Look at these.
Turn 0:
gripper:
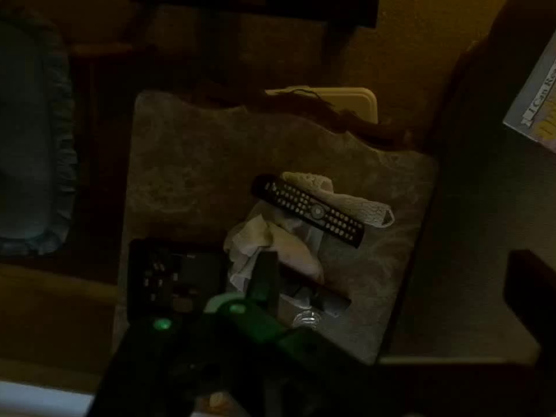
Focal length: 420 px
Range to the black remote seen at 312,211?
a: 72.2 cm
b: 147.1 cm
a
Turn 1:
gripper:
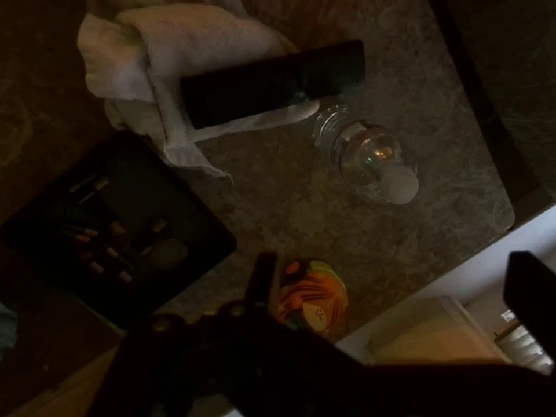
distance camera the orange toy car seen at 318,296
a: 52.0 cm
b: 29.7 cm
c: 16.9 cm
a
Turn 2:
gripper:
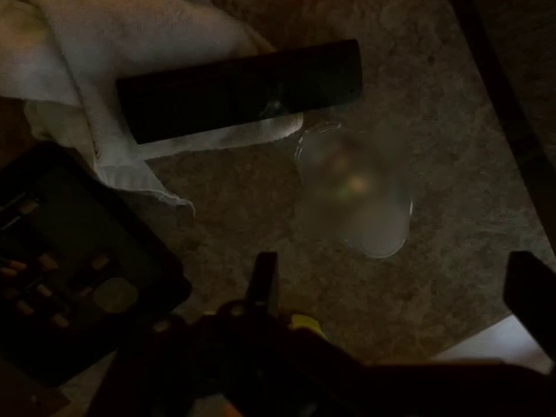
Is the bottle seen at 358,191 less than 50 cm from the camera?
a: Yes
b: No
a
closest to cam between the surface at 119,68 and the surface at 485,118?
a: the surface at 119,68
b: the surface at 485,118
a
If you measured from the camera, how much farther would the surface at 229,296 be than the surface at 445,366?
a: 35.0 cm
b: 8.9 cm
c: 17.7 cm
a
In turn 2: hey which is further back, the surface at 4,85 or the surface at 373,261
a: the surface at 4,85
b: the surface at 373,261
b
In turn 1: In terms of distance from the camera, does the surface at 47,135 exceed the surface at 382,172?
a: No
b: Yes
b
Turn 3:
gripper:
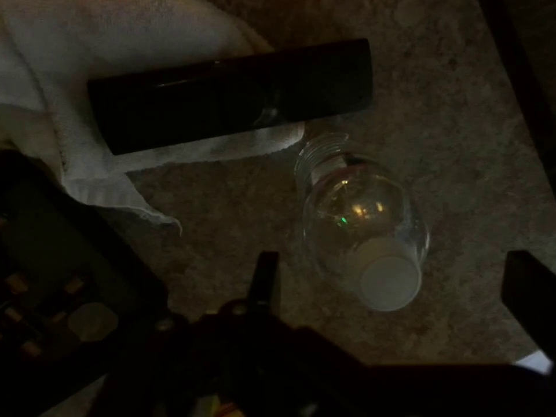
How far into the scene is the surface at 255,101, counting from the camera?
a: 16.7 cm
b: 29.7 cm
b
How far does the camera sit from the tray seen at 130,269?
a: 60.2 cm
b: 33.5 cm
b
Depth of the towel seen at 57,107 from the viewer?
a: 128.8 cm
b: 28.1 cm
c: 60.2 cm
b
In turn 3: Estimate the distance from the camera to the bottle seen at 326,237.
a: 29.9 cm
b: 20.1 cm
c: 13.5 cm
b
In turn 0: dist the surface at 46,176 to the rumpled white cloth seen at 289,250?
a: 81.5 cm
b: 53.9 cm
b
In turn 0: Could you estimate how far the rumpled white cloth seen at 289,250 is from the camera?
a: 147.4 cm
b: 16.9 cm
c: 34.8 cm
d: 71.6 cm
d
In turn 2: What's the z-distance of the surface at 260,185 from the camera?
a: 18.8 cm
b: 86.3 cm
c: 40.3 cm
c
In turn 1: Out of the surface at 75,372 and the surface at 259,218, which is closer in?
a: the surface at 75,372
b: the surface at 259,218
b
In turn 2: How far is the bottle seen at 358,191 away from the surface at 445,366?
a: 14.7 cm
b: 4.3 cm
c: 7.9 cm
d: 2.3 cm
a
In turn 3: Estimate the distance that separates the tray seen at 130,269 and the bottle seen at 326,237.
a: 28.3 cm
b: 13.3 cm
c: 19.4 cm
c
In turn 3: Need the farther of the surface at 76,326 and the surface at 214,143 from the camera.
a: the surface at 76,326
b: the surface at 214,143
a
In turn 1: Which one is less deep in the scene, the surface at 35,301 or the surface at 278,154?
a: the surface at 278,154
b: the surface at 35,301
a
